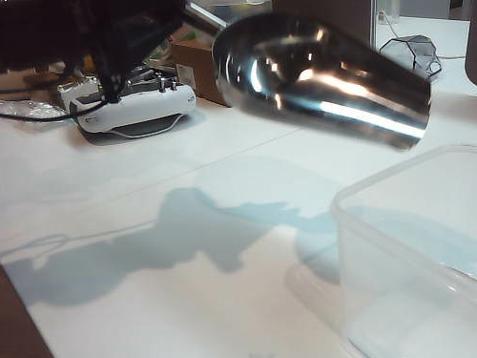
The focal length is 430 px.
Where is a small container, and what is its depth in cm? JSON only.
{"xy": [468, 244], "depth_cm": 35.4}
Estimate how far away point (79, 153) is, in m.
0.61
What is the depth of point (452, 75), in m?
0.85
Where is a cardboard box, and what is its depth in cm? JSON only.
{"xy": [193, 58], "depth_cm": 78.6}
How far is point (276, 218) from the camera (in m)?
0.44
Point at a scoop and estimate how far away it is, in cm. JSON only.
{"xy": [286, 68], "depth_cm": 26.7}
